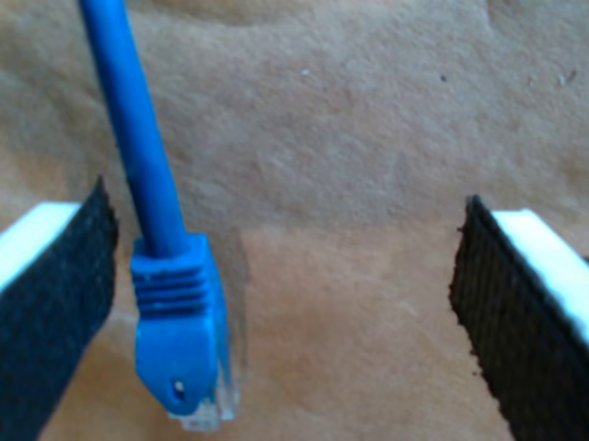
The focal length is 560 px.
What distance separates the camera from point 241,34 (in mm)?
90

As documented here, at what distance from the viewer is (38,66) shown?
8.8 cm

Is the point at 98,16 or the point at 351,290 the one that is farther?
the point at 351,290

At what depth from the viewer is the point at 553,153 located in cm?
9.8

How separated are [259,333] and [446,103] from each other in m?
0.053

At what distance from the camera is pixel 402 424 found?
0.111 meters

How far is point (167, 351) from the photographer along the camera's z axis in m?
0.080

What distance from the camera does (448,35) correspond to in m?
0.092

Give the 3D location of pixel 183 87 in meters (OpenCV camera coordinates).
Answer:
(-0.019, -0.022, 0.092)

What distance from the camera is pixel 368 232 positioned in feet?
0.329

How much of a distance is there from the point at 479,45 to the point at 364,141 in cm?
2.4

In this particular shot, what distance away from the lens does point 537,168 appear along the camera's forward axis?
0.098 meters

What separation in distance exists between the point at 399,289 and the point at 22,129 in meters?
0.070

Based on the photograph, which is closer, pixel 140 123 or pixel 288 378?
pixel 140 123

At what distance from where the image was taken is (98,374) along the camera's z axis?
0.342 feet

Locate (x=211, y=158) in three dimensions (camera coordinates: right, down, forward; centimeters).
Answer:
(-1.5, -1.0, 9.6)

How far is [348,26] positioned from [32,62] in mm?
50

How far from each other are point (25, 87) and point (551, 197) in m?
0.090

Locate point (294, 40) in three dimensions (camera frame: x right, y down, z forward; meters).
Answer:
(-0.001, -0.029, 0.091)
